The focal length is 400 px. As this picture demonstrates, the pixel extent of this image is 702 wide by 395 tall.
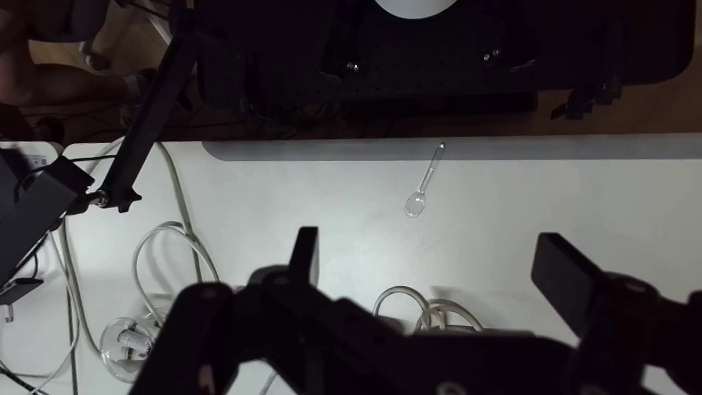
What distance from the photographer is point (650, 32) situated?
504 mm

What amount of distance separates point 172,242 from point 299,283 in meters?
0.694

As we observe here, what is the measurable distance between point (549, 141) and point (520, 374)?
0.549 meters

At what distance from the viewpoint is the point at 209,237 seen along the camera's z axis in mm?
712

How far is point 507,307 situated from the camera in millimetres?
599

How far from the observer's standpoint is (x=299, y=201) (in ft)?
2.175

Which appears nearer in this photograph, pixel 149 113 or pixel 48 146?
pixel 149 113

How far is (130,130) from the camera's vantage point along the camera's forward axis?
0.486 meters

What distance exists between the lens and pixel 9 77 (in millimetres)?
1126

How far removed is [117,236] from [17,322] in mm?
335

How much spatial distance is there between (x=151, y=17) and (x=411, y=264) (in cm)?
132.6

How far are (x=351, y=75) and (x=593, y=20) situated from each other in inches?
12.76

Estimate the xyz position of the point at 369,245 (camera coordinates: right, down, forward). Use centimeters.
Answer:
(2.5, 7.4, 64.1)

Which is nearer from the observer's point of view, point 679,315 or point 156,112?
point 679,315

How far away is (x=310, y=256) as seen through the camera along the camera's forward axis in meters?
0.132

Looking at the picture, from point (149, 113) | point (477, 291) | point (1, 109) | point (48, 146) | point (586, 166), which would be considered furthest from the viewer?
point (1, 109)

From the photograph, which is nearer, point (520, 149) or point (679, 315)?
point (679, 315)

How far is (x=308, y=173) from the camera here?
0.654 m

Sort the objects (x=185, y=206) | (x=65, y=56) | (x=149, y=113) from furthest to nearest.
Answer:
(x=65, y=56), (x=185, y=206), (x=149, y=113)

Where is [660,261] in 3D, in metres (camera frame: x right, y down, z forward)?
(0.415, 0.085, 0.546)

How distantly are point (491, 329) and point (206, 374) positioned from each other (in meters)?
0.599

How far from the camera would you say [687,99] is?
1006 mm

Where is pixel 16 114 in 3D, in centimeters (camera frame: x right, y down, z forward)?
(-104.2, -26.1, 124.6)
